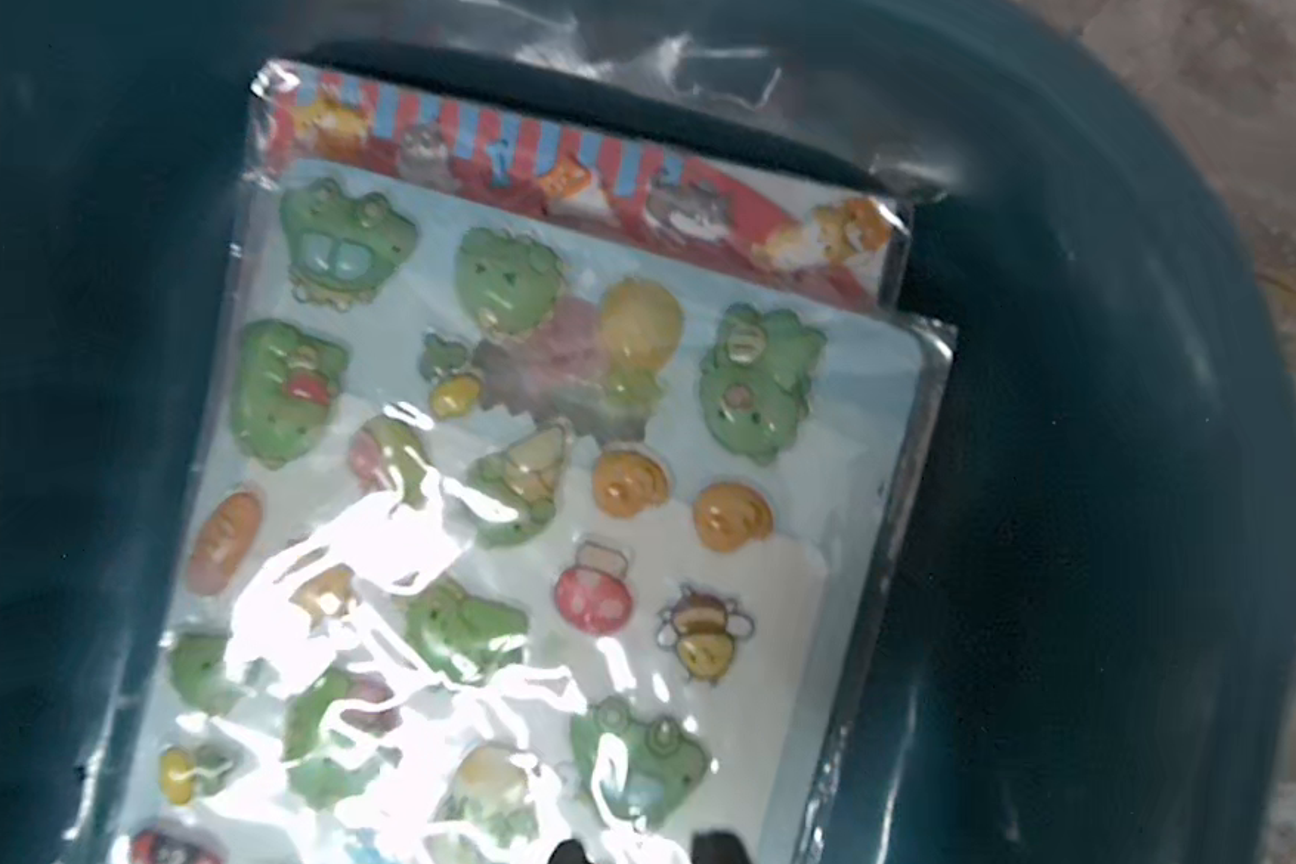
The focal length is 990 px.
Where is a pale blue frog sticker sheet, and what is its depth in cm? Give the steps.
Position in the image: (557, 463)
Edge pixels: (151, 685), (793, 845)
Span in the image = √((793 − 151)² + (845 − 685)²) = 662 px
True span ≈ 9.6 cm
Depth = focal length × true span / span in the image = 990 × 9.6 / 662 = 14.4 cm
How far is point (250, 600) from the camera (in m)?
0.14
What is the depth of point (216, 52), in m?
0.13
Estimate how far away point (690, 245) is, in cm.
13.7
